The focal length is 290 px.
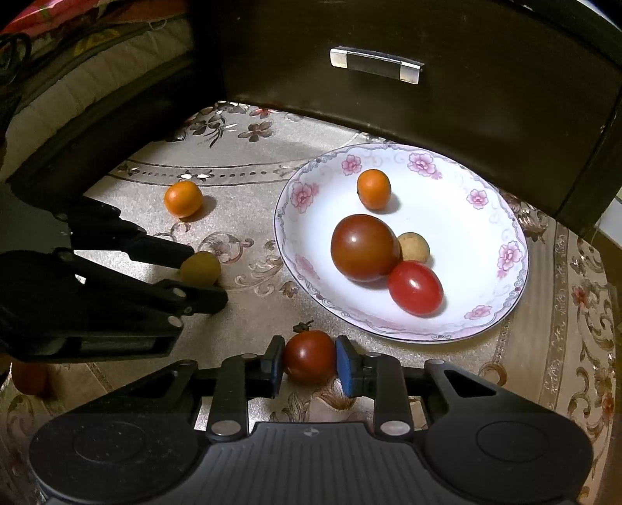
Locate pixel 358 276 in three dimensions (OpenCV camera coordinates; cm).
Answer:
(2.7, 0.2, 16.8)

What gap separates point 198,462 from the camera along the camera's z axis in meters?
0.044

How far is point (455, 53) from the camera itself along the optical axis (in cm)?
17.1

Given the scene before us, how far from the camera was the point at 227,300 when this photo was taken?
0.588 ft

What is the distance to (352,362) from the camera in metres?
0.100

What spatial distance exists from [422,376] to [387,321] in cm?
7.3

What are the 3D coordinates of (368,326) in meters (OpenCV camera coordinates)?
(0.028, 0.026, 0.139)

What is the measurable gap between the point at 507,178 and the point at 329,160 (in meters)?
0.184

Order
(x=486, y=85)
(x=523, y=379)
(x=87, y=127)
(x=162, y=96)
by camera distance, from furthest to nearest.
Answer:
(x=162, y=96), (x=87, y=127), (x=486, y=85), (x=523, y=379)

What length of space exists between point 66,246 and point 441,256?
225 mm

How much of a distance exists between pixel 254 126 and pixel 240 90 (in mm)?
82

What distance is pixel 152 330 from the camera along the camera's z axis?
10.1cm

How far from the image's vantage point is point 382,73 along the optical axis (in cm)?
21.2

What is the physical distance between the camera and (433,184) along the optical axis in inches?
9.02

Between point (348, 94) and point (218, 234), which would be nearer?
point (218, 234)

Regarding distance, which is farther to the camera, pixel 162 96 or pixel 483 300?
pixel 162 96

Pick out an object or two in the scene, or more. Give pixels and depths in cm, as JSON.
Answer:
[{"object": "white flowered plate", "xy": [287, 233], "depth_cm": 18.4}, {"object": "handle", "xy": [375, 65], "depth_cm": 20.8}, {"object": "loose orange", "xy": [183, 198], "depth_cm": 21.3}, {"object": "tan fruit", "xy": [414, 246], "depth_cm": 17.3}, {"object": "olive-brown fruit", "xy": [200, 268], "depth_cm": 17.9}, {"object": "small dark red tomato", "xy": [309, 355], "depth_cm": 13.0}]

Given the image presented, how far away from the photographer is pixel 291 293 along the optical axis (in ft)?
0.627
